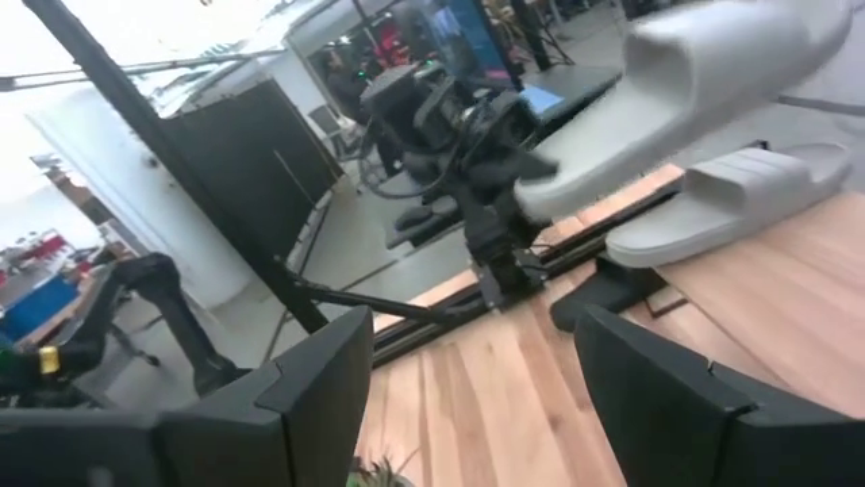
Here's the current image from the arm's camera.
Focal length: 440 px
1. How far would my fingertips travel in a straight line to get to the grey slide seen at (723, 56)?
roughly 28.9 cm
